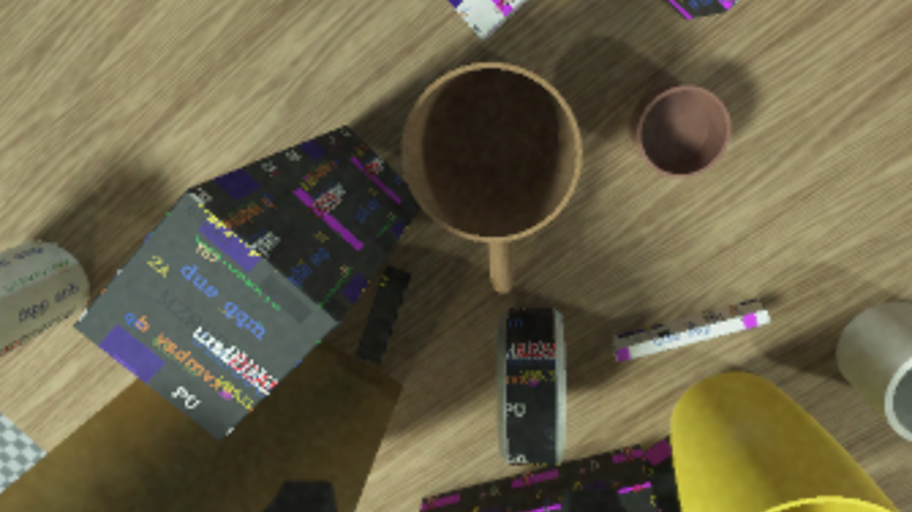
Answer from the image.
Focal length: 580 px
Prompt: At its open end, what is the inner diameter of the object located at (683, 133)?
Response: 4.3 cm

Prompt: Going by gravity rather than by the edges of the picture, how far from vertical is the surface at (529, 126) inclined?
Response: 90 degrees

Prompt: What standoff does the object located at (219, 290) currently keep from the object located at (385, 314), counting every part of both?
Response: 1.1 cm

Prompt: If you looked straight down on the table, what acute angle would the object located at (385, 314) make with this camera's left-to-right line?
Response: 71 degrees

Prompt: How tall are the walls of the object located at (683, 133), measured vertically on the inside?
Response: 2.7 cm

